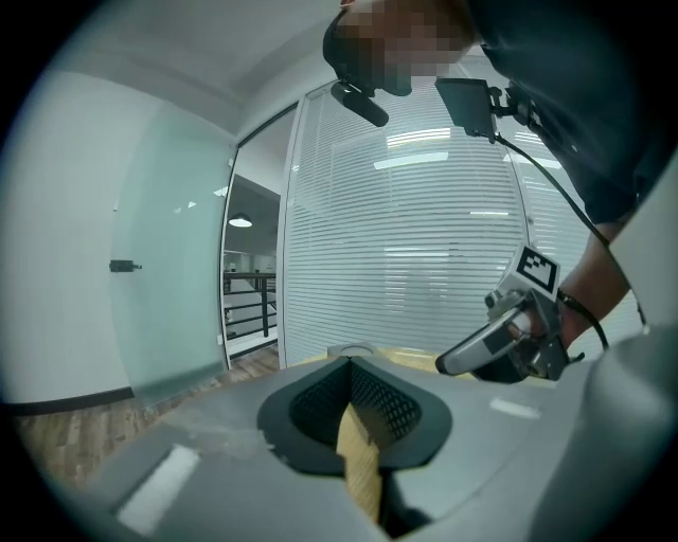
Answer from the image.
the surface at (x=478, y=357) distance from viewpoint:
0.14 metres
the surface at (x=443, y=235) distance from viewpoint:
0.55 metres
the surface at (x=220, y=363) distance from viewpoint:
1.23 metres
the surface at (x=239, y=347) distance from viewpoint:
1.64 metres
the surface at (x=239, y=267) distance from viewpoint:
2.11 metres
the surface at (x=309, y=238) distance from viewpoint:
0.80 metres
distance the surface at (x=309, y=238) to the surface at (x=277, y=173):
2.09 metres
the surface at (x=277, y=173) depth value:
2.15 metres
